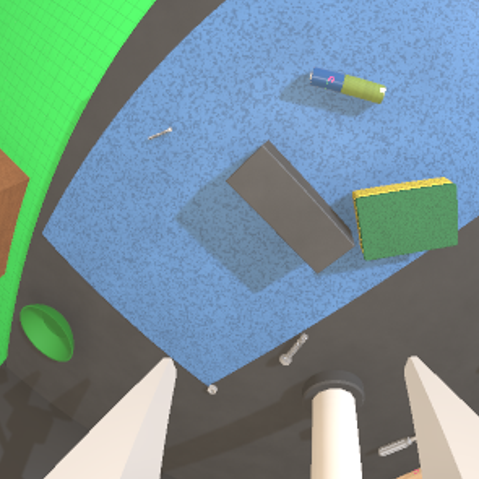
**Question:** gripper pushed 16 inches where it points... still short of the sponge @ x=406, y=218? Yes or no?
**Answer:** No.

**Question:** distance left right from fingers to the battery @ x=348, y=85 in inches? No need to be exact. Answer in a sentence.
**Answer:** Measured sideways from the fingers, the position of the battery @ x=348, y=85 is 2 inches to the right.

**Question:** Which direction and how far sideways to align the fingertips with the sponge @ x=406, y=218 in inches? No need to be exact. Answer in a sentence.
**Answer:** To be in line with the sponge @ x=406, y=218, the fingertips should slide 4 inches to the right.

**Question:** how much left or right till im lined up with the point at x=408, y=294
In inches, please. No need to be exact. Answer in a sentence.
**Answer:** The left-right offset of the point at x=408, y=294 with respect to the end effector is 6 inches to the right.

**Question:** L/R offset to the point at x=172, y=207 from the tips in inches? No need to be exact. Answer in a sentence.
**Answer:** The side-to-side move that centers the gripper on the point at x=172, y=207 is 5 inches to the left.

